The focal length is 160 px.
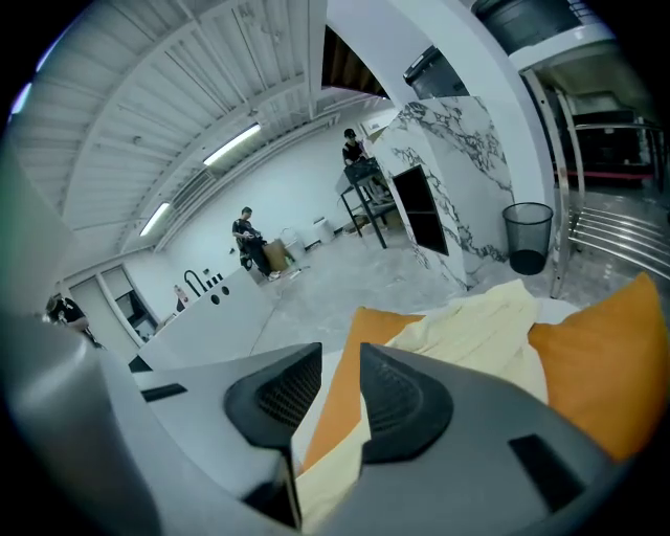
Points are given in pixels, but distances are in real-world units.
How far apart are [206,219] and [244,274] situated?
3003mm

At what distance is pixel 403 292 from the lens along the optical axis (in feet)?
2.83

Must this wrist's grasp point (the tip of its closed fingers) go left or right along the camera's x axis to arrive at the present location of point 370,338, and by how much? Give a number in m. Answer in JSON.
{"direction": "right", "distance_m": 0.061}

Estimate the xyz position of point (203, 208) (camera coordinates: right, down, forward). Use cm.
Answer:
(-353.4, -148.0, 324.6)

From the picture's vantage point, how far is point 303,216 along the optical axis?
12.197 ft

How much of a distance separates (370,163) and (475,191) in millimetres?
1069

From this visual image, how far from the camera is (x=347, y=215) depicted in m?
3.85

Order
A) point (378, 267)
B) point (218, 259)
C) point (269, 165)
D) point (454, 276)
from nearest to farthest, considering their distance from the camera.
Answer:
point (454, 276), point (378, 267), point (269, 165), point (218, 259)

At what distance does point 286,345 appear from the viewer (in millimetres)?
924

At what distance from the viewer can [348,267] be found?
1.62 m

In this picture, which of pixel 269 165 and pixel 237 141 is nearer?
pixel 237 141

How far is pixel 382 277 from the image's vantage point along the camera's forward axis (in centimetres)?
111.8

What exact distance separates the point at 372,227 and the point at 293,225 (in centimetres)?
205.2

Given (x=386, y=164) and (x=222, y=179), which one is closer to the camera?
(x=386, y=164)

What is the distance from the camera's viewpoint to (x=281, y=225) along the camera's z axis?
3.71 metres

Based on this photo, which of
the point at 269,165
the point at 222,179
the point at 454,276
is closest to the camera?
the point at 454,276

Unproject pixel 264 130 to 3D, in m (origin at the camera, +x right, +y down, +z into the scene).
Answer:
(-1.591, -2.916, 2.578)

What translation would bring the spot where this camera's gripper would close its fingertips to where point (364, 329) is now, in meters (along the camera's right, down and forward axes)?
(0.055, 0.063, 0.162)

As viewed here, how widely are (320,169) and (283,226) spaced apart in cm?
169.0

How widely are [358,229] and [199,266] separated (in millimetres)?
4519

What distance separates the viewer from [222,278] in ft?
4.93

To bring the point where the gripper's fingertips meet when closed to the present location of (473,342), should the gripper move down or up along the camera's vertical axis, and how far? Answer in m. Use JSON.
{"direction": "down", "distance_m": 0.029}

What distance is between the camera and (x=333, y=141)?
3266 millimetres

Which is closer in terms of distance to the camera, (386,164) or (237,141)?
(386,164)

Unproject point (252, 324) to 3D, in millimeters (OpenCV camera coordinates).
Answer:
(-900, 625, 1481)

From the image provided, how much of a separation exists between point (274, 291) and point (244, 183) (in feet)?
9.79

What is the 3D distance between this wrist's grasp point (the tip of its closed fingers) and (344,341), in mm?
724
